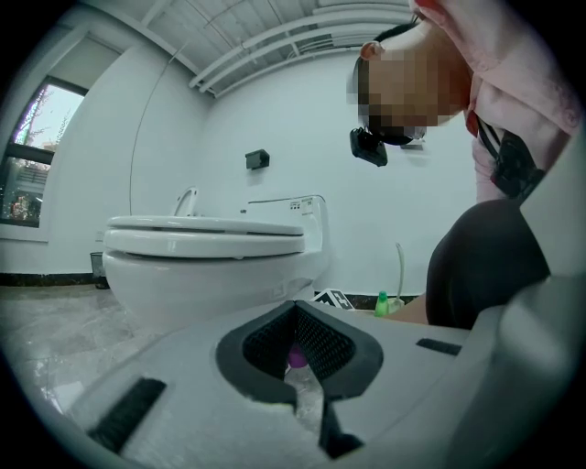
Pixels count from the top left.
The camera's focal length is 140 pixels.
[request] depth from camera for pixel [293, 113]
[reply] 99.0 cm
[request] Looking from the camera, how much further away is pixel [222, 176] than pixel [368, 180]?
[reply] 46.0 cm
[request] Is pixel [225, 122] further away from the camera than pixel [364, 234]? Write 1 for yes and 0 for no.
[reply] 1
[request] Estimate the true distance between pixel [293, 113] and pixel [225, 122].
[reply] 93.6 cm
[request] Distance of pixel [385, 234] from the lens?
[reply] 72.7 cm
